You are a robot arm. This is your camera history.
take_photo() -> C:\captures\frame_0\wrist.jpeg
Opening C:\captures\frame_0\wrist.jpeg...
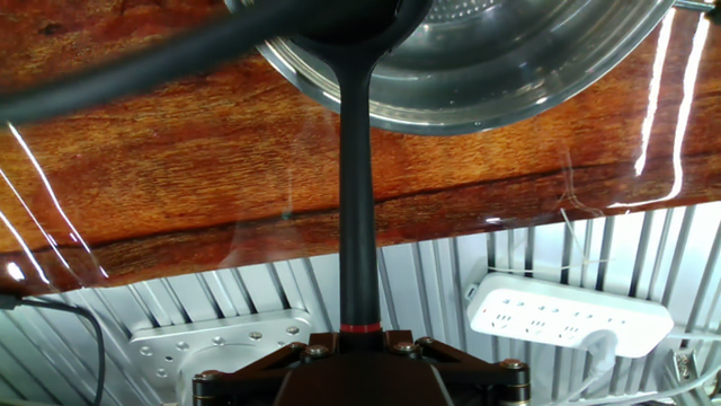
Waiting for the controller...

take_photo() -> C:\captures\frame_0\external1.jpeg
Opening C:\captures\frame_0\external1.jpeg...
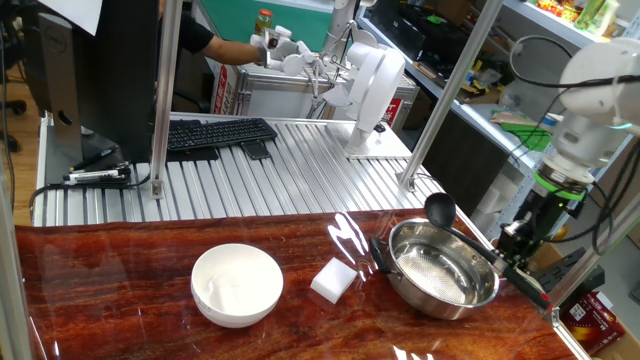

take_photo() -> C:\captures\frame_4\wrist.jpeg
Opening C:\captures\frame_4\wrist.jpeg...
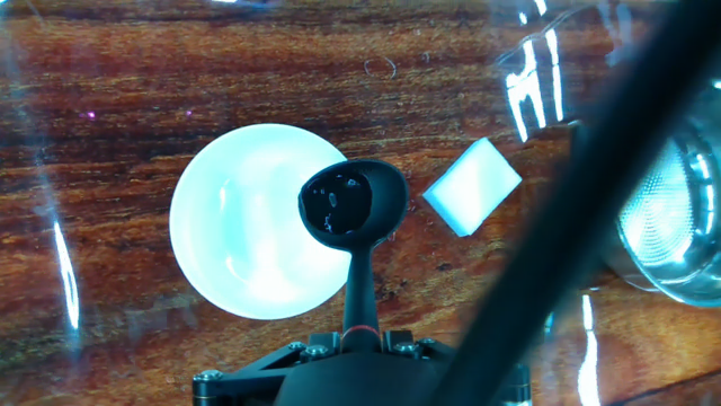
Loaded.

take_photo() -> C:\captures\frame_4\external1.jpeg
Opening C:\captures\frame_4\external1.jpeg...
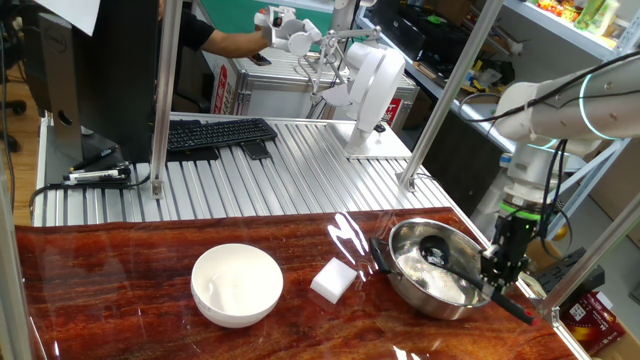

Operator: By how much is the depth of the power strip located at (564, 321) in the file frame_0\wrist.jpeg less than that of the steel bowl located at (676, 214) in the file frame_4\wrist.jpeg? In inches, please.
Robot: 4.7
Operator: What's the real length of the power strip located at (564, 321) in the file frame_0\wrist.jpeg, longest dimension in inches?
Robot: 9.6
